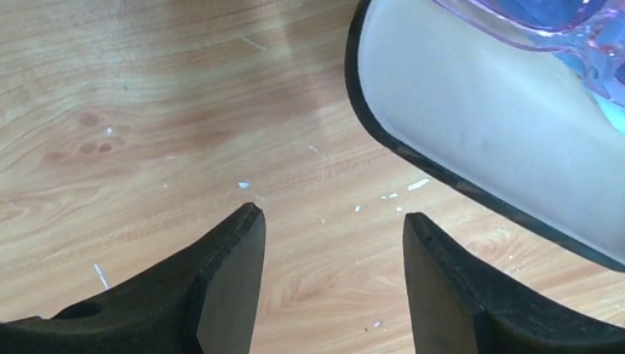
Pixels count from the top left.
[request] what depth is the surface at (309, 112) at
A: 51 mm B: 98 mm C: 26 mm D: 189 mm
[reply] D
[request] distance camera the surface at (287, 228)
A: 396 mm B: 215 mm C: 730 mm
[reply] B
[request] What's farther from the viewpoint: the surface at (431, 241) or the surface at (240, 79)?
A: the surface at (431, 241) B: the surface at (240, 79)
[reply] B
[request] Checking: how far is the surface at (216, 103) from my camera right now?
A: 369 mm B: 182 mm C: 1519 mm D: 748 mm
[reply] B
